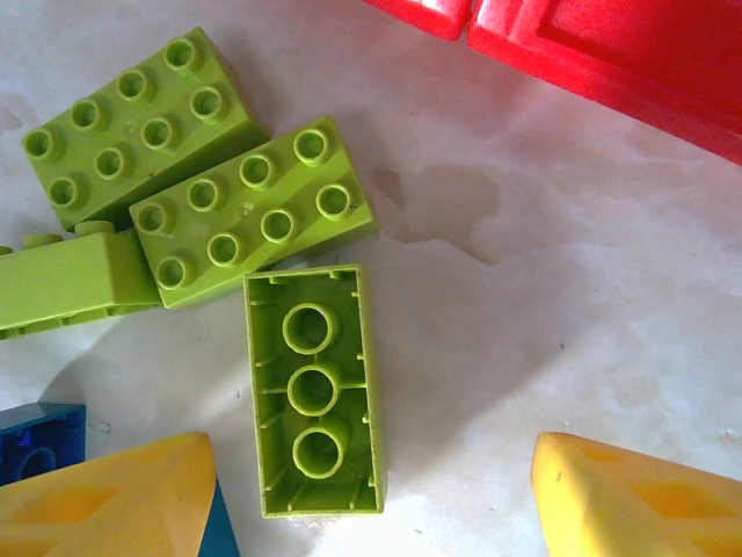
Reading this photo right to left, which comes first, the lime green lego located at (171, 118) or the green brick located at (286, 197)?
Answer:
the green brick
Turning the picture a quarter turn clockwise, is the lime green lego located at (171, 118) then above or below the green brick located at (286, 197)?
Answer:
above
